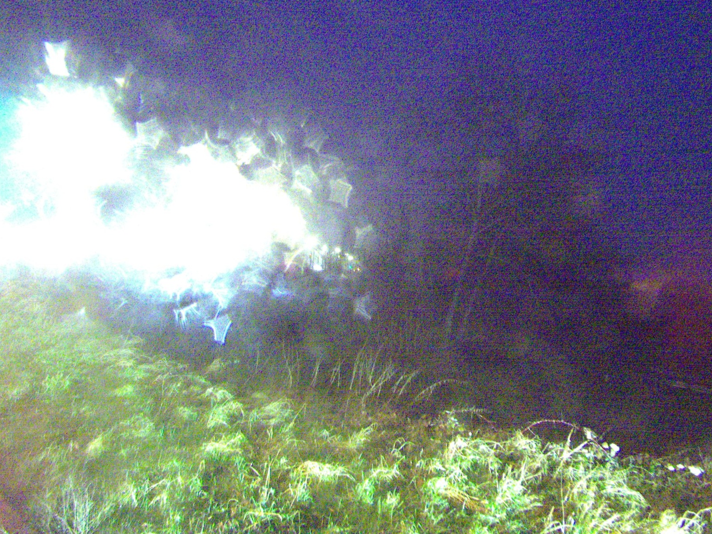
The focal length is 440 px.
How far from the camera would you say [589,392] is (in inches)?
888

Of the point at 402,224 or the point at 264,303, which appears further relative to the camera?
the point at 402,224

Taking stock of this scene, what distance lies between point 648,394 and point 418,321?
13259 mm

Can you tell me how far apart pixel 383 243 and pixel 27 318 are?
70576 millimetres

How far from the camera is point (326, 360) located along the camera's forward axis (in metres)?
23.1

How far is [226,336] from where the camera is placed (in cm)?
2214

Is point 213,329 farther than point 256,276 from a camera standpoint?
No

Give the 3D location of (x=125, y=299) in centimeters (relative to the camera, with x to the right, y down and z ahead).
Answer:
(-996, 137, 1875)

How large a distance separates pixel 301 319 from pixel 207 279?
7371 millimetres

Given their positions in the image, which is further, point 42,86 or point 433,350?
point 433,350

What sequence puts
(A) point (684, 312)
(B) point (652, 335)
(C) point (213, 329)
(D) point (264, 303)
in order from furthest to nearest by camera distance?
(A) point (684, 312) > (B) point (652, 335) > (D) point (264, 303) > (C) point (213, 329)

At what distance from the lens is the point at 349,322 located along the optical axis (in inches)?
1220

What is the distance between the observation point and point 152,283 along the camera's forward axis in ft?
73.1

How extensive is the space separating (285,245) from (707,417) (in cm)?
3110

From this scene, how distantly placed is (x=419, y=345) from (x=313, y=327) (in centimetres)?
912

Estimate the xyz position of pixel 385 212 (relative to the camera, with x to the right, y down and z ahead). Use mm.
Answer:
(4997, -9009, 76577)

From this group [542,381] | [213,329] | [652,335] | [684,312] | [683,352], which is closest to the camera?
[213,329]

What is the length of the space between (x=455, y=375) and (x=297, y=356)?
27.2ft

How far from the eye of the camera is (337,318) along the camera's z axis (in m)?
34.8

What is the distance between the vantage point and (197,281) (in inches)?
1188

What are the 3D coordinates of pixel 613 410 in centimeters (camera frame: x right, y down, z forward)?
(1243, 665, 2130)

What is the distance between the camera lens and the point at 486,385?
21.2 m

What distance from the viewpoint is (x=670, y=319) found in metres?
70.0
